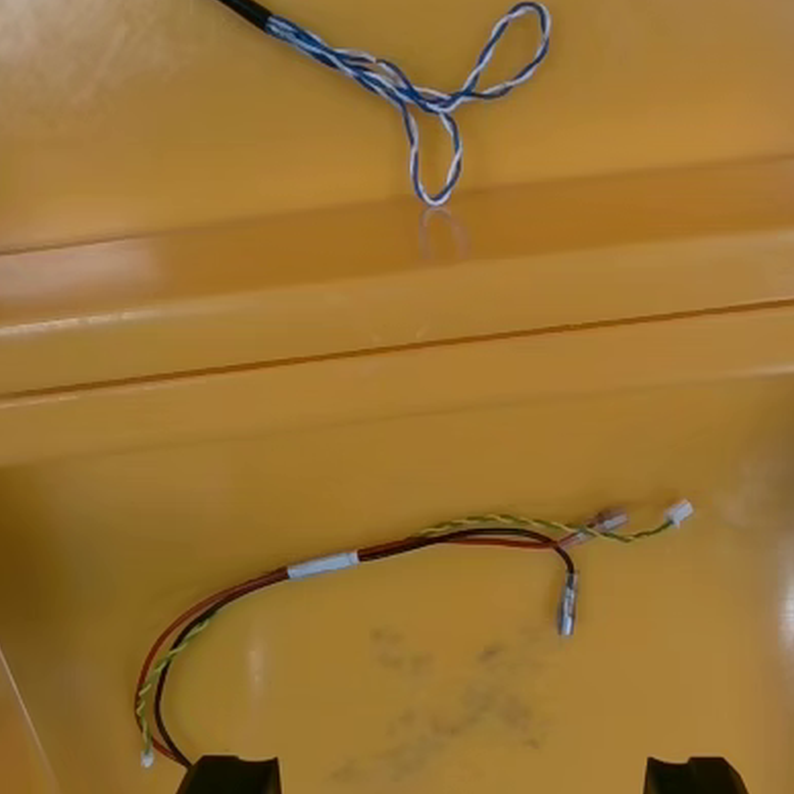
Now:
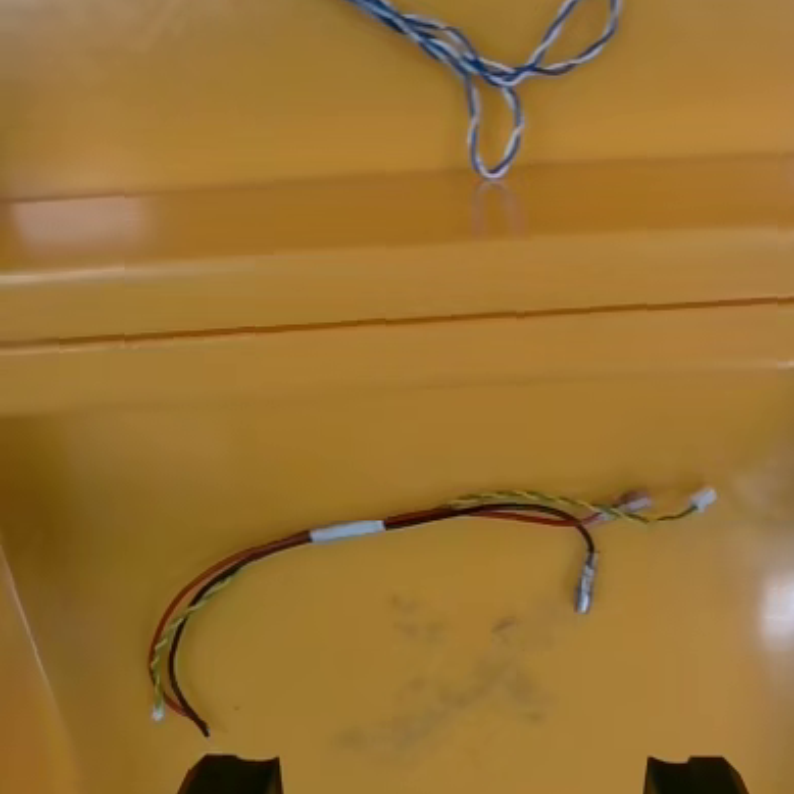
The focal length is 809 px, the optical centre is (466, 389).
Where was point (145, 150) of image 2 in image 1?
[93, 199]
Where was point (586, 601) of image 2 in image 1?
[570, 623]
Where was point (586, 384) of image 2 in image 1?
[551, 404]
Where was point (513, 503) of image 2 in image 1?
[486, 527]
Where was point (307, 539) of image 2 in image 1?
[284, 576]
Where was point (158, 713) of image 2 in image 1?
[147, 759]
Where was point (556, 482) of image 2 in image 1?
[529, 505]
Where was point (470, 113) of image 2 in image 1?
[410, 142]
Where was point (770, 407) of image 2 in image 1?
[740, 416]
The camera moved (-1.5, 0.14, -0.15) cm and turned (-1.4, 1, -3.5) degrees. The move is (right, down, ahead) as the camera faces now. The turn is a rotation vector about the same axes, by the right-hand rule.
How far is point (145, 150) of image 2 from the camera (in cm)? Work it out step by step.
In image 1: (93, 199)
Lens distortion: small
Corrected for the turn = (93, 199) rotated by (1.4, -1, 3.5) degrees = (86, 153)
Disparity in x = 86 - 145 = -59 px
Pixels from centre = 86 - 466 = -380 px
Depth = (focal length * move right - pixels from centre * move ahead) / disparity = (809 * (-1.5) - (-380) * (-0.15)) / (-59) = (-1213.5 - 57) / (-59) = -1270.5 / (-59) = 21.5 cm
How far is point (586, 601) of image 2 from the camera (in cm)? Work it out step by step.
In image 1: (570, 623)
Lens distortion: small
Corrected for the turn = (570, 623) rotated by (1.4, -1, 3.5) degrees = (541, 607)
Disparity in x = 541 - 586 = -45 px
Pixels from centre = 541 - 466 = 75 px
Depth = (focal length * move right - pixels from centre * move ahead) / disparity = (809 * (-1.5) - 75 * (-0.15)) / (-45) = (-1213.5 - (-11.25)) / (-45) = -1202.25 / (-45) = 26.7 cm
